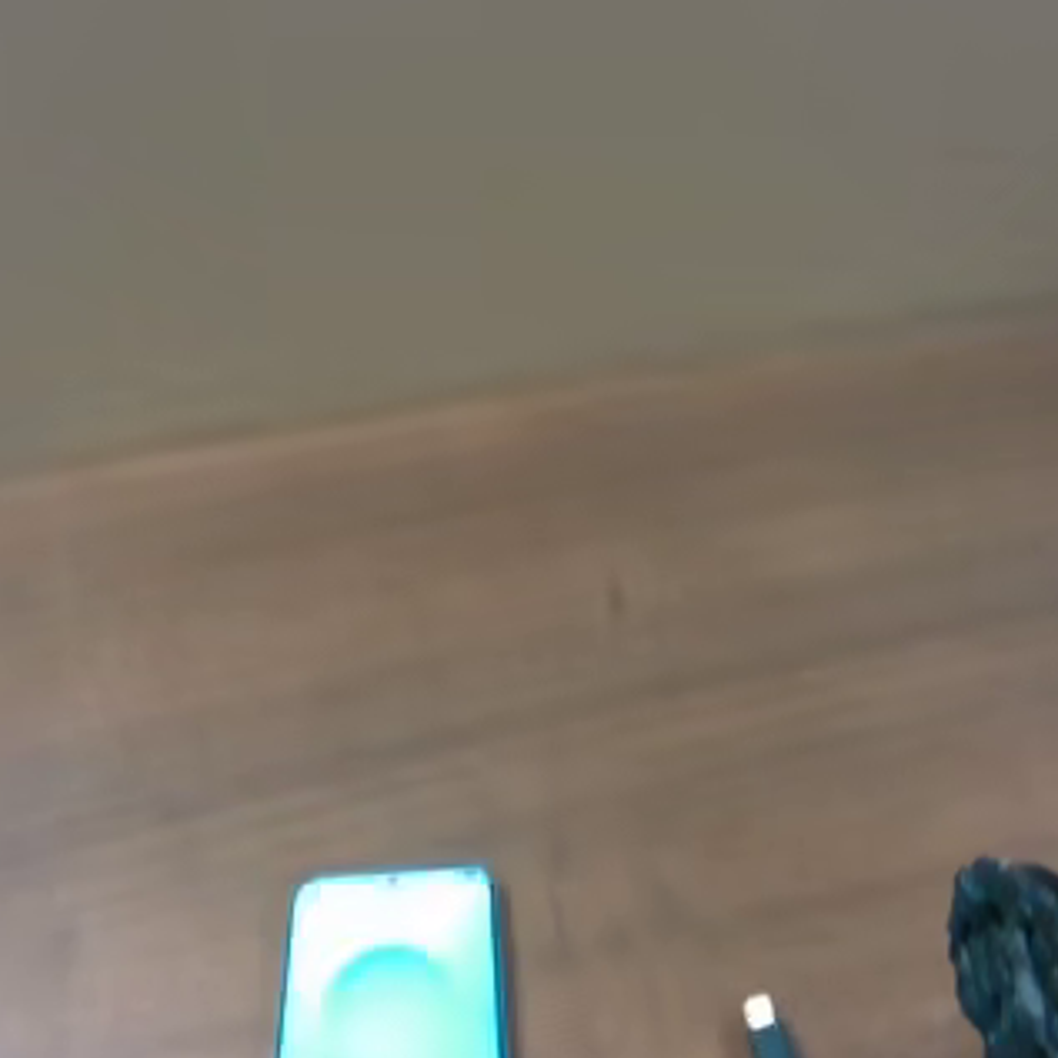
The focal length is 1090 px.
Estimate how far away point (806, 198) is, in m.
0.563
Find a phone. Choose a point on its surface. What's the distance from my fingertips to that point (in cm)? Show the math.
Where the fingertips would meet: pixel (472, 909), depth ≈ 9.5 cm
Phone: pixel (395, 996), depth ≈ 33.1 cm
Forward = object depth - fingertip depth = 33.1 - 9.5 = 23.6 cm
Right of the fingertips ≈ -2.6 cm
Down from the fingertips ≈ 11.0 cm
Total distance = √(forward² + right² + down²) = √(23.6² + (-2.6)² + 11.0²) = 26.2 cm
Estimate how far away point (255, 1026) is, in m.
0.334
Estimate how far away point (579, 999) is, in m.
0.333
